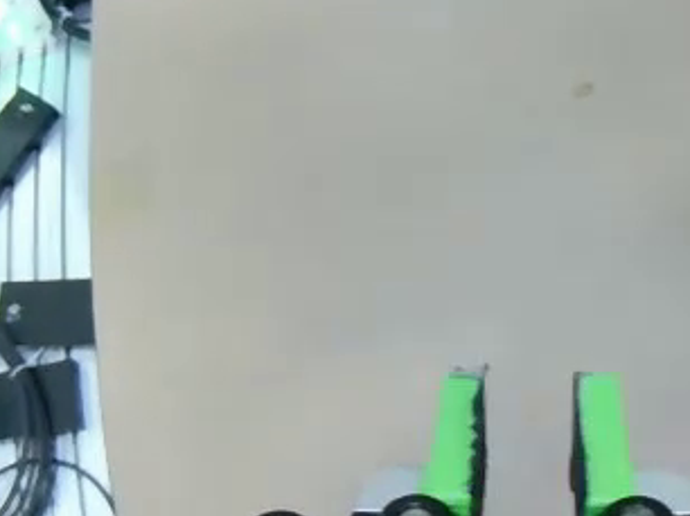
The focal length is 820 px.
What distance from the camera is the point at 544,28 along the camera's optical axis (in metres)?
0.56

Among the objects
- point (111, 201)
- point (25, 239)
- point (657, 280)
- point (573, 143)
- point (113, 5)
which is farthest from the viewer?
point (25, 239)

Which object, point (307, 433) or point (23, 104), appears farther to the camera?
point (23, 104)

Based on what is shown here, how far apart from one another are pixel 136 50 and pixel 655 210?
0.40 metres

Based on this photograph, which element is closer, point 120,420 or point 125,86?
point 120,420

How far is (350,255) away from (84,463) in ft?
1.03

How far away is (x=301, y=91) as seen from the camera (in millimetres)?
572

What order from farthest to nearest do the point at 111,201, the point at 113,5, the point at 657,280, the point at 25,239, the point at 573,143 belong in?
the point at 25,239 > the point at 113,5 > the point at 111,201 > the point at 573,143 > the point at 657,280

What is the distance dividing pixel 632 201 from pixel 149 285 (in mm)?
321

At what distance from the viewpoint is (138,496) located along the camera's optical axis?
0.49 meters

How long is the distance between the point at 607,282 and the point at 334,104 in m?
0.22

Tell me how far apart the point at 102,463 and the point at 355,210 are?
315 mm

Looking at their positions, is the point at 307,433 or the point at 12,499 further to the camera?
the point at 12,499

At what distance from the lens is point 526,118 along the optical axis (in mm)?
535

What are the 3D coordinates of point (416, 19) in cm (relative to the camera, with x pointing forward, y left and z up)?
(57.9, -4.9, 17.4)

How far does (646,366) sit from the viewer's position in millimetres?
463

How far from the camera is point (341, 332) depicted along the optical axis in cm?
50.3

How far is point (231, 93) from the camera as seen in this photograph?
58.2 cm

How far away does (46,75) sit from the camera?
80.9 centimetres

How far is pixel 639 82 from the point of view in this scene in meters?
0.53

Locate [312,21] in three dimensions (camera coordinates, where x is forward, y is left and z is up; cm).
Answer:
(59.4, 2.7, 17.5)

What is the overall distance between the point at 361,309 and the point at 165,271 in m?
0.14

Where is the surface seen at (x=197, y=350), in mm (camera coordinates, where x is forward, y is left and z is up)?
(515, 95, -59)
